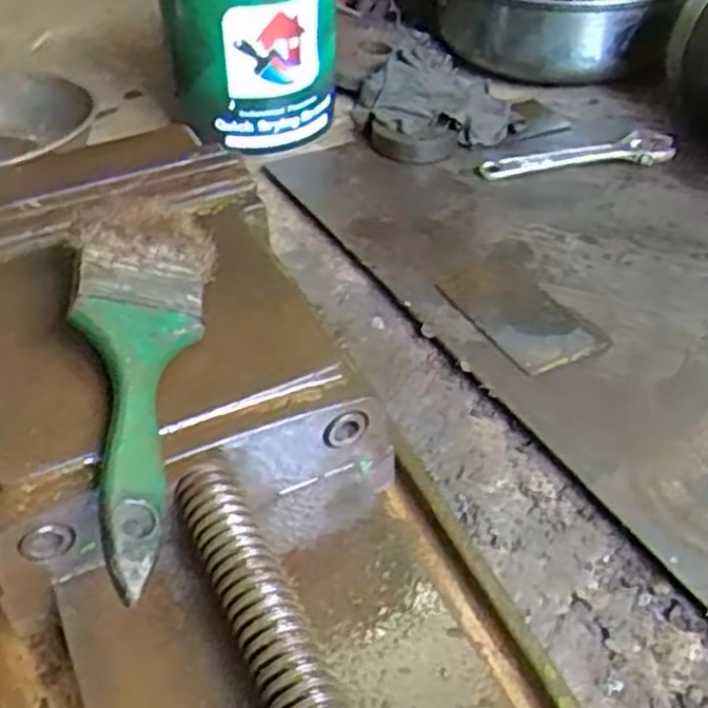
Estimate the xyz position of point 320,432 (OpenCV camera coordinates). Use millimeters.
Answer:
(-16, 37, 397)

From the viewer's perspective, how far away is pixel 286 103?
79.8 centimetres

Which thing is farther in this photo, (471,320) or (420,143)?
(420,143)

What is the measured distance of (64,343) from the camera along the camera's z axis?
0.409 m

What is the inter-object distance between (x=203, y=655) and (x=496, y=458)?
24.7 centimetres

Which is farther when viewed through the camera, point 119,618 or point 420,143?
point 420,143

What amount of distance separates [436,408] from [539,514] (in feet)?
0.347

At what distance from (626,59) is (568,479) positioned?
1.852 feet

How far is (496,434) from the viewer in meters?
0.548

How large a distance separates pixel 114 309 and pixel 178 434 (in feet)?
0.218

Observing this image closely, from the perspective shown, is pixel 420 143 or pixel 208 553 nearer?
pixel 208 553

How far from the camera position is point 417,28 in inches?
40.38

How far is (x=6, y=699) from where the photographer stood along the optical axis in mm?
396

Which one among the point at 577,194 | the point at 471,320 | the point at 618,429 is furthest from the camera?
the point at 577,194

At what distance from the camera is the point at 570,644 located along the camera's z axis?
43.8cm

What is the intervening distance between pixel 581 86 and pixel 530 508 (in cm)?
59.0

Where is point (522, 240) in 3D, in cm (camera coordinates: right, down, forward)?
(13.9, -9.4, 69.6)

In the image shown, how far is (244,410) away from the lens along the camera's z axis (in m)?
0.383

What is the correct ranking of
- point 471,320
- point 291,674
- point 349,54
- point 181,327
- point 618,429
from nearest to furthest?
point 291,674 → point 181,327 → point 618,429 → point 471,320 → point 349,54

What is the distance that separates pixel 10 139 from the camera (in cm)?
86.2

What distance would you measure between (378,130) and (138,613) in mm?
576

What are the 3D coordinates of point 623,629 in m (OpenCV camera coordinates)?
(0.141, 0.145, 0.443)

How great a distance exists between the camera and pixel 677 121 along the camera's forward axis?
827 millimetres
